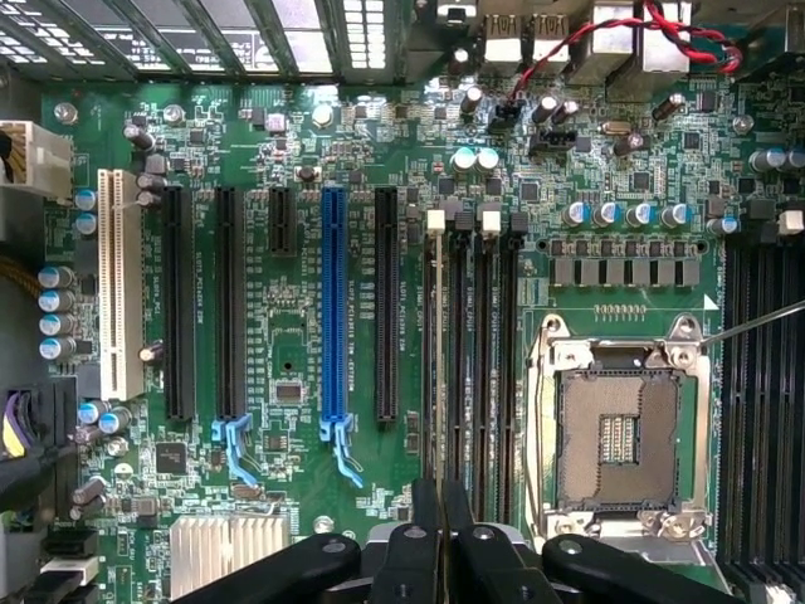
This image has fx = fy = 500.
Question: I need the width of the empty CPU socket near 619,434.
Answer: 4.9 centimeters.

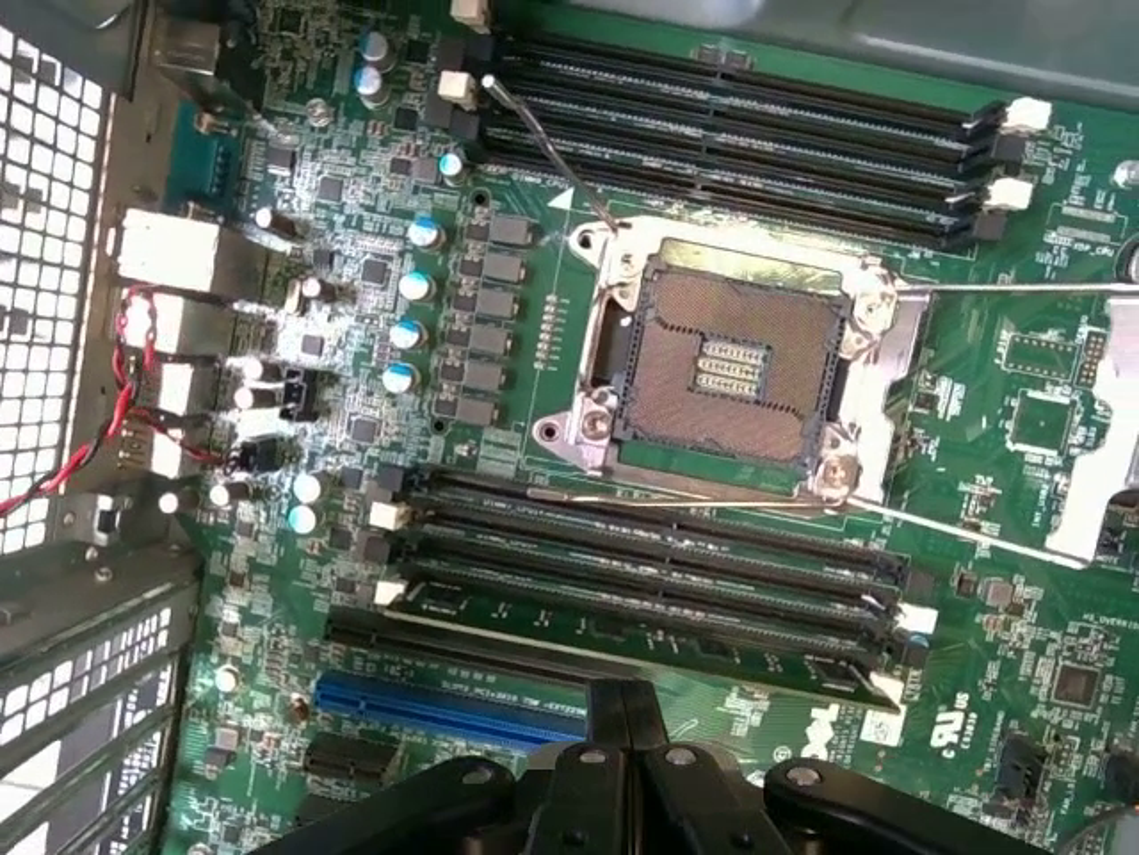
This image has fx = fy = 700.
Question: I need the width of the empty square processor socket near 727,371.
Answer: 5.8 centimeters.

